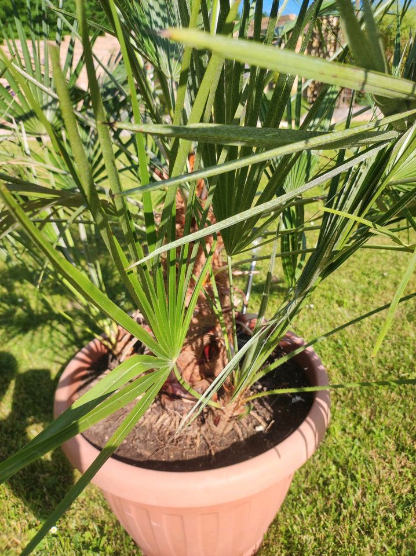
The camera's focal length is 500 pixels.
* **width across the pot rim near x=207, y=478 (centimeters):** 44.0
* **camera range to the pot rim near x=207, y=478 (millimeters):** 829
